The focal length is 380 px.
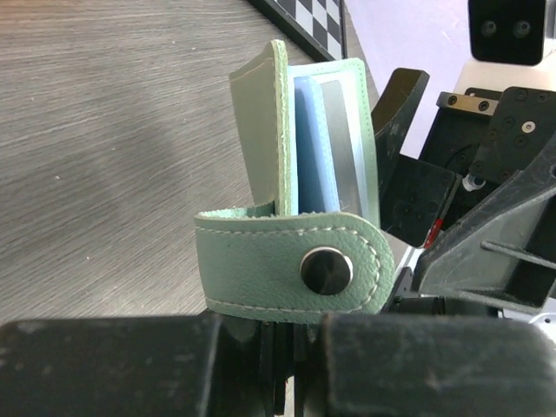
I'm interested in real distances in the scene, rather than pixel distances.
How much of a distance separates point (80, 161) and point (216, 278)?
206 millimetres

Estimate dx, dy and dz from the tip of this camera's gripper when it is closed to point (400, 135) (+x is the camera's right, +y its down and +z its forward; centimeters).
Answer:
(7.2, -6.3, 7.4)

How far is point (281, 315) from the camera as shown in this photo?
0.255 ft

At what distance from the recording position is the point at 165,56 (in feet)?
1.046

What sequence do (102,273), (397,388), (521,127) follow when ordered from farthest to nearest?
(102,273), (521,127), (397,388)

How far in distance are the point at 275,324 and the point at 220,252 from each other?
2.0 cm

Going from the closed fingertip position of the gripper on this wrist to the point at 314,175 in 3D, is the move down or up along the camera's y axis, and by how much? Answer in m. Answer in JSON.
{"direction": "up", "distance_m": 0.028}

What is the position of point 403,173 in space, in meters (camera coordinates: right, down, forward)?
(0.076, -0.021, 0.224)

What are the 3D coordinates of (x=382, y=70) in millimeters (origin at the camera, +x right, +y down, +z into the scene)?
(193, -254, 684)

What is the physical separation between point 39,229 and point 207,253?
186mm

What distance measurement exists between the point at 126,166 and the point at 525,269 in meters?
0.251

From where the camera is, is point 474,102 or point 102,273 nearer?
point 474,102

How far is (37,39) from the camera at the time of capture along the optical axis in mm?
242

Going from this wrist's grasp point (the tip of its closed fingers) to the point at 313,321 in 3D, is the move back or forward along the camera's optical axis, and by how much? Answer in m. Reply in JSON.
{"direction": "back", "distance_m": 0.071}

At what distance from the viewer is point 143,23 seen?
12.12 inches

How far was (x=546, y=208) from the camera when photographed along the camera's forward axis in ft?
0.510

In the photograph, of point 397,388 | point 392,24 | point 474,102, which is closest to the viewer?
point 397,388

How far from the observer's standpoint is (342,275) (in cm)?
6.9

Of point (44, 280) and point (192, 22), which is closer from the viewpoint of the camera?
point (44, 280)

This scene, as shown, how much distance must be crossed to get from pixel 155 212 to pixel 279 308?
0.736 ft

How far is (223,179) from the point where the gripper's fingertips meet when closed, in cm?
20.4

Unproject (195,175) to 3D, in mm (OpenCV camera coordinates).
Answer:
(-69, -27, 318)

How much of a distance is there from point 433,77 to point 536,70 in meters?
0.493

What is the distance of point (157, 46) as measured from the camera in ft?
1.032

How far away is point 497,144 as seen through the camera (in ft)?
0.628

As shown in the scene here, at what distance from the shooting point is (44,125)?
9.25 inches

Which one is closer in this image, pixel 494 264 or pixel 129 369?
pixel 129 369
